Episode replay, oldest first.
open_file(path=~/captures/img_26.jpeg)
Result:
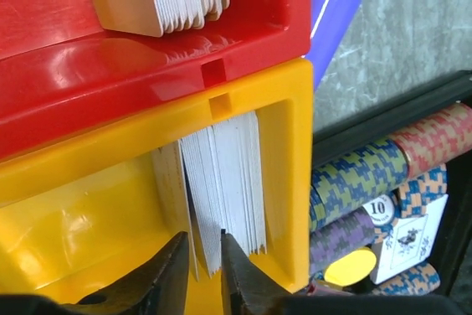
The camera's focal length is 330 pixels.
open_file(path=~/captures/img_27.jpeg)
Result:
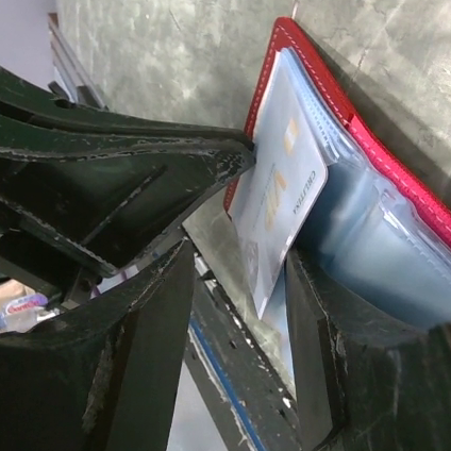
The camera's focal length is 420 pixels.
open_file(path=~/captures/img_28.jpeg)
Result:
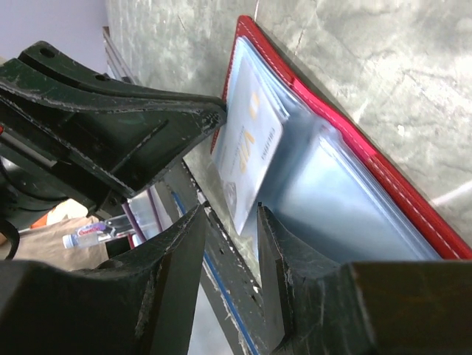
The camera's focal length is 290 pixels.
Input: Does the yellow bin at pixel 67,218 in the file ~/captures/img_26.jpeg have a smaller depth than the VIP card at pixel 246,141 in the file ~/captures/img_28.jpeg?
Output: no
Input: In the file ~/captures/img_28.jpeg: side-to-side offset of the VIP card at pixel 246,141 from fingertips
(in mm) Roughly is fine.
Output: 8 mm right
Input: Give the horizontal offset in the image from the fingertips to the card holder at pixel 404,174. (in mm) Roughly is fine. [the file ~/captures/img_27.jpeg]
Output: 45 mm right
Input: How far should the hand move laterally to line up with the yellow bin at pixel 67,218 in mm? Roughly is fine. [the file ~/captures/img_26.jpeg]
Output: 77 mm left
